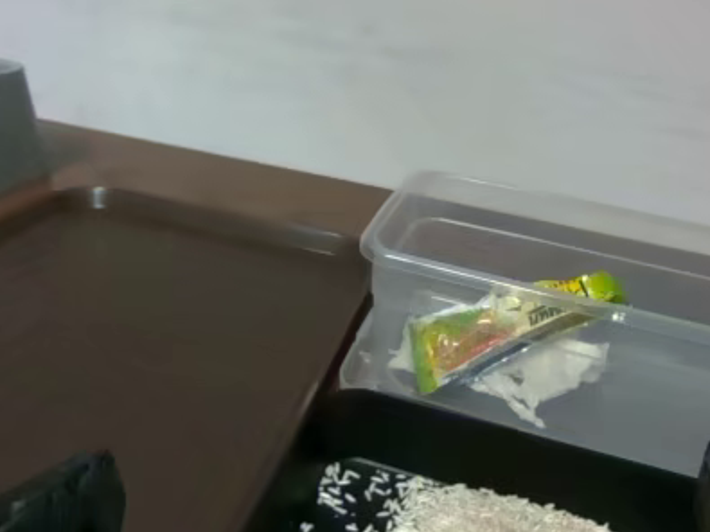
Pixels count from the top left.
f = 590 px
Compared with point (694, 247), is point (74, 150) closer to the camera?
1. Yes
2. No
=> 2
Please tell me whether point (126, 301) or point (507, 401) is farther from the camera.
1. point (507, 401)
2. point (126, 301)
=> 2
Which is at a greater distance from the camera, point (155, 65) or point (430, 326)?
1. point (430, 326)
2. point (155, 65)
=> 2
does point (96, 372) exceed 0.1 metres in distance from the camera
1. Yes
2. No
=> 1
So how far is point (96, 372) from point (74, 150)?
1. 0.388 metres
2. 0.619 metres
=> 1
